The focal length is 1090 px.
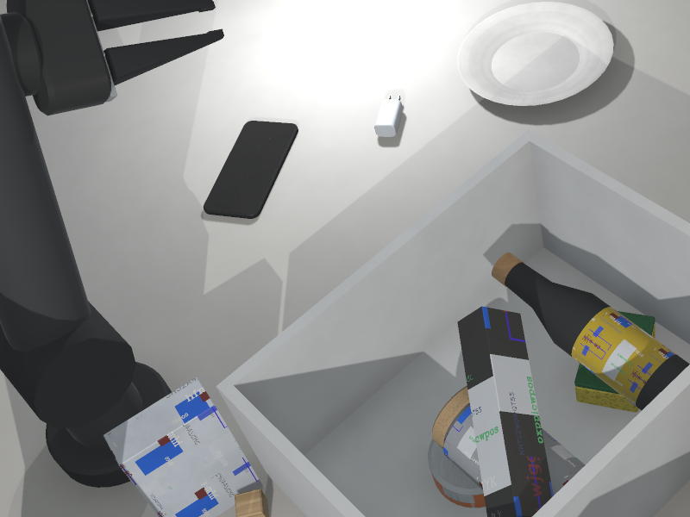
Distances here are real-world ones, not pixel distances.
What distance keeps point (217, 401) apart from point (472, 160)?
41.9cm

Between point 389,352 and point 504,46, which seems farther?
point 504,46

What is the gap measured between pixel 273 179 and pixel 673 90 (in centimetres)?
49.5

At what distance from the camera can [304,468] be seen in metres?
0.902

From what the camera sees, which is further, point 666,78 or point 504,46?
point 504,46

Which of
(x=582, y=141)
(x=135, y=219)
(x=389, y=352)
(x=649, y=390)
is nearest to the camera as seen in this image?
(x=649, y=390)

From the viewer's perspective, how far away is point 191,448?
3.277ft

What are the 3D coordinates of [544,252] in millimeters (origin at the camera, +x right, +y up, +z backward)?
(219, 7, -1198)

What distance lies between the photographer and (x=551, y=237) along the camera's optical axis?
1172 millimetres

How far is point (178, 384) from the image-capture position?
1.200 m

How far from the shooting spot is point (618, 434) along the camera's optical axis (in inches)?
33.76

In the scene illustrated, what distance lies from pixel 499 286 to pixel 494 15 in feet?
1.435

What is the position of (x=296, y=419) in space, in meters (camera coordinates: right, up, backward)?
(-0.047, -0.156, -1.062)

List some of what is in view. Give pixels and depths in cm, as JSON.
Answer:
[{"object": "plug", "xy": [388, 117], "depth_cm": 136.0}, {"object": "bottle", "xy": [594, 333], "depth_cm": 100.3}, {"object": "phone", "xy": [251, 170], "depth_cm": 137.6}, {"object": "box", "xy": [183, 455], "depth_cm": 99.8}]

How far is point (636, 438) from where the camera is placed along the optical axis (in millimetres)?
856

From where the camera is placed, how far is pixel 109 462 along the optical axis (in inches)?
43.83

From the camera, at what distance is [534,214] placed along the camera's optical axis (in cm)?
115.5

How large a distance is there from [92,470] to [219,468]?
157 millimetres
